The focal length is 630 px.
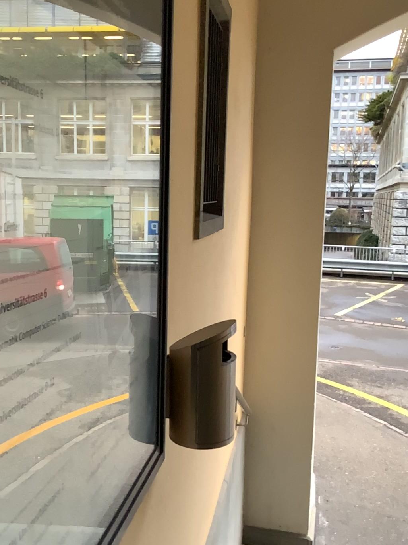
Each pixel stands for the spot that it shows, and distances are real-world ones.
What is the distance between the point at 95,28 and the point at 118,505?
84 cm

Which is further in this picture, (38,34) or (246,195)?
(246,195)

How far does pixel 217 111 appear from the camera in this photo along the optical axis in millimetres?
2725

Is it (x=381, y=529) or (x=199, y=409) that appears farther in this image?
(x=381, y=529)

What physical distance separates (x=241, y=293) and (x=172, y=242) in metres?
1.59

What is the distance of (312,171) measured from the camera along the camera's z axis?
3975mm

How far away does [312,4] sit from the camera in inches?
151

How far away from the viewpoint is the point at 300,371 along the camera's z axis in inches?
163

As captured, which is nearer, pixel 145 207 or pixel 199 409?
pixel 145 207

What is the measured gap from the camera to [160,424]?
1.57 meters

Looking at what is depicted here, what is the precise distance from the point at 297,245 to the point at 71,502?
3.23 metres

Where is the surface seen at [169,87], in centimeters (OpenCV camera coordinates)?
(-10, -52, 176)

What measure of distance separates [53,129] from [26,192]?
0.38ft

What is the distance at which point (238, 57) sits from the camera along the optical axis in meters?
2.89

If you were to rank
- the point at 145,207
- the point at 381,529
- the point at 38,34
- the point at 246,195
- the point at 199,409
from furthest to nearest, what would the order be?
the point at 381,529 → the point at 246,195 → the point at 199,409 → the point at 145,207 → the point at 38,34

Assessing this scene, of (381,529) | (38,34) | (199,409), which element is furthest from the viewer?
(381,529)

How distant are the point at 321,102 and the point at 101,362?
127 inches

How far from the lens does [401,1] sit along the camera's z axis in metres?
3.71

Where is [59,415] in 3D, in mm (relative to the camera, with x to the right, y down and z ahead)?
(-206, 204, 894)

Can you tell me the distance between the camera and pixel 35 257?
2.58 feet

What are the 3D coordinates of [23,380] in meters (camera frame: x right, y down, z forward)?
(-0.22, 0.13, 0.78)

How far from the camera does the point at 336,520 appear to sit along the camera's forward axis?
4734 mm

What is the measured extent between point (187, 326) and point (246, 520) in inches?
103
